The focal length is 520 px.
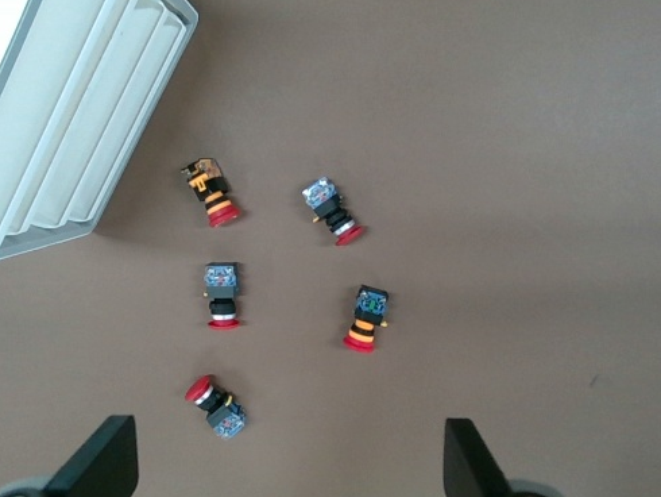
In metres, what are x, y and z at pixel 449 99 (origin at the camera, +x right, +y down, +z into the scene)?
(0.138, -0.173, 0.607)

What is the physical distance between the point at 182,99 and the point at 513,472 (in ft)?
2.054

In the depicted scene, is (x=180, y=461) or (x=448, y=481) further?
(x=180, y=461)

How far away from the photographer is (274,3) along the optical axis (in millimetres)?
589

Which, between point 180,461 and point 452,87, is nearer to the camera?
point 452,87

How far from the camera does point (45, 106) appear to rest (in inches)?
15.55

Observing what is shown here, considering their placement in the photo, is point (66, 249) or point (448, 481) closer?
point (448, 481)

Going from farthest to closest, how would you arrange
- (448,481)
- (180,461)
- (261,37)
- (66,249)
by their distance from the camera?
(180,461), (66,249), (261,37), (448,481)

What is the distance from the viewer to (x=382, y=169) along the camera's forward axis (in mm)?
619

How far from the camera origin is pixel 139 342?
0.652 m

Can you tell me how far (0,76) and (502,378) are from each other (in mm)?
609

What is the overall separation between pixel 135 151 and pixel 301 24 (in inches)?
9.57

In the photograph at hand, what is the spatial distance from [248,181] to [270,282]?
0.125 meters

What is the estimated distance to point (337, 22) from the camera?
0.593 metres

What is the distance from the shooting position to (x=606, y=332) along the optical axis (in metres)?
0.654

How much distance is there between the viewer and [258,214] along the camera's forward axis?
62.7 centimetres

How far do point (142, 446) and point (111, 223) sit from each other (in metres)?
0.293

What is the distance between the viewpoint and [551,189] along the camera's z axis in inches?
24.61

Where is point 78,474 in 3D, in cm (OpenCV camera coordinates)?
(-5.7, 5.1, 11.6)

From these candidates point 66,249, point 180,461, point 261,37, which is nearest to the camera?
point 261,37

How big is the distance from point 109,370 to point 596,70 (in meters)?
0.691

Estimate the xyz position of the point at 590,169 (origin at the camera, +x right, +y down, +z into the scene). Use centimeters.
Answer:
(30.8, -9.4, 62.2)

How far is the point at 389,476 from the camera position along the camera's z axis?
683 mm
